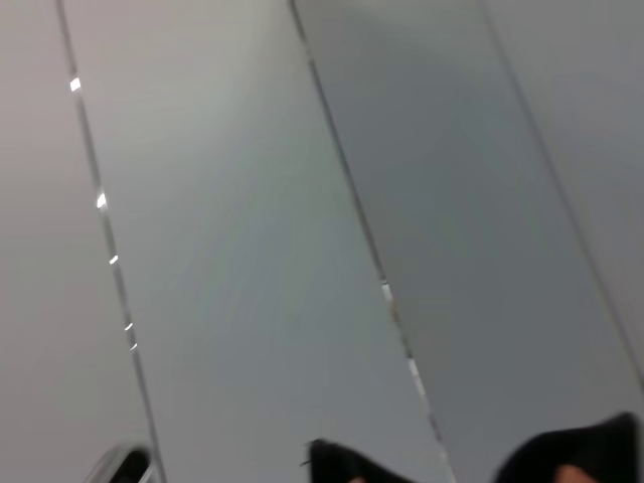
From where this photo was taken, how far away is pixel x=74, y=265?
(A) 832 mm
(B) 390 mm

A

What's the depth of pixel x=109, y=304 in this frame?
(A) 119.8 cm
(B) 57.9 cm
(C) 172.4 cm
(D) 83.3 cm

D

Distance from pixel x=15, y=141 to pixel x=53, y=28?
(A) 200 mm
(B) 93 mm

A

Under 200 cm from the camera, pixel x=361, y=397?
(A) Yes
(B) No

A

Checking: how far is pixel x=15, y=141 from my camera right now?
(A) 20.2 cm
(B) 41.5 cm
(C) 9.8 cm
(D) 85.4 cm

D

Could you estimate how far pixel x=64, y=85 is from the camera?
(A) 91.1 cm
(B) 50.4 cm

A

